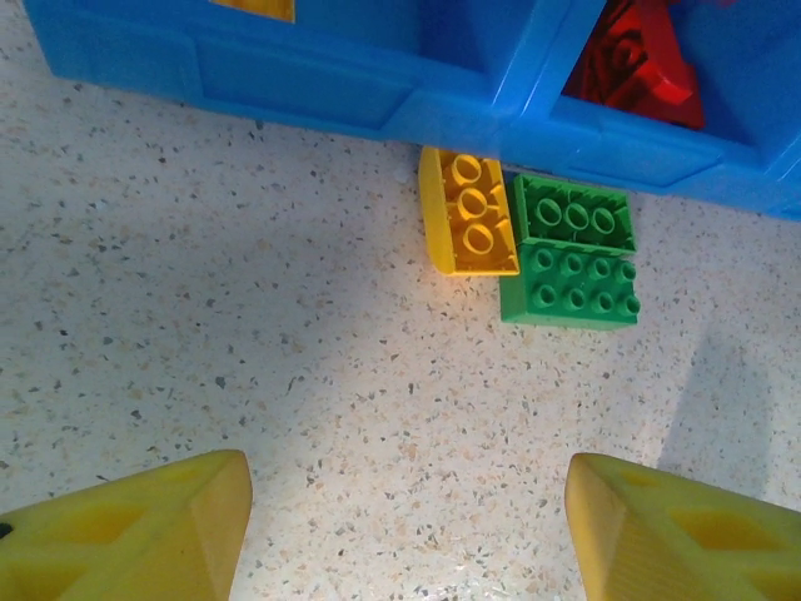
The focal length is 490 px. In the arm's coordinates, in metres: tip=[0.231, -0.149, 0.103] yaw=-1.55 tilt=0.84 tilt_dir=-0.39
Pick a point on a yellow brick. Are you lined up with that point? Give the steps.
Yellow brick: at (469, 228)
Spot straight below the gripper: (302, 459)
Error right in the image: about 0.060 m
Error up in the image: about 0.093 m
Image right, in the arm's axes = (cos(yaw), sin(yaw)) = (cos(-1.55), sin(-1.55)) = (0.021, -1.000)
Image up, in the arm's axes = (-sin(yaw), cos(yaw)) = (1.000, 0.021)
Move = error right * image right + error up * image up = 0.060 * (0.021, -1.000) + 0.093 * (1.000, 0.021) = (0.094, -0.058) m
New position = tip + move = (0.231, -0.149) + (0.094, -0.058) = (0.325, -0.207) m
Distance to move = sqrt(0.094^2 + (-0.058)^2) = 0.110 m
Lined up (within 0.02 m)? 0.110 >= 0.02, so no
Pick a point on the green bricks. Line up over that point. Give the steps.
Green bricks: at (575, 266)
Spot straight below the gripper: (302, 459)
Error right in the image: about 0.112 m
Error up in the image: about 0.083 m
Image right, in the arm's axes = (cos(yaw), sin(yaw)) = (cos(-1.55), sin(-1.55)) = (0.021, -1.000)
Image up, in the arm's axes = (-sin(yaw), cos(yaw)) = (1.000, 0.021)
Move = error right * image right + error up * image up = 0.112 * (0.021, -1.000) + 0.083 * (1.000, 0.021) = (0.085, -0.110) m
New position = tip + move = (0.231, -0.149) + (0.085, -0.110) = (0.316, -0.259) m
Distance to move = sqrt(0.085^2 + (-0.110)^2) = 0.139 m
Lined up before moving (within 0.02 m)? 0.139 >= 0.02, so no
